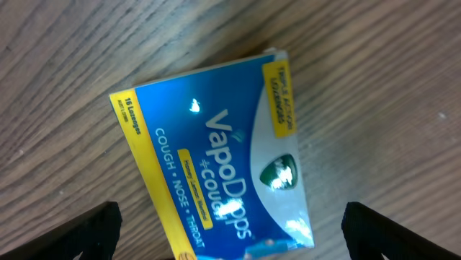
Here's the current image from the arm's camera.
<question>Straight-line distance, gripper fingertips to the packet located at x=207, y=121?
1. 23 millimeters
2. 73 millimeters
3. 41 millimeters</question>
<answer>3</answer>
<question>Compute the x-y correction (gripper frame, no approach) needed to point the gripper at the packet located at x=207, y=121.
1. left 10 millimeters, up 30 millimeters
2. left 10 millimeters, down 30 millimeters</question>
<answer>1</answer>
